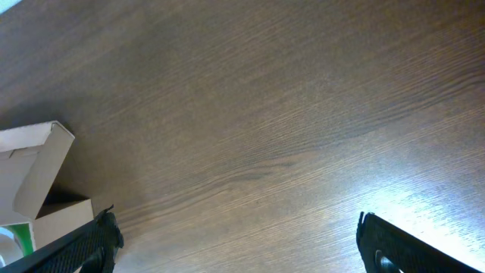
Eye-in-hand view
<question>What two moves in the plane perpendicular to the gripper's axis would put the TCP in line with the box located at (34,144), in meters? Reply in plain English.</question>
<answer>Move 0.304 m to the left and 0.089 m down.</answer>
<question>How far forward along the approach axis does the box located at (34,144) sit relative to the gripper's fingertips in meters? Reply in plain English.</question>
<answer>0.245 m more.</answer>
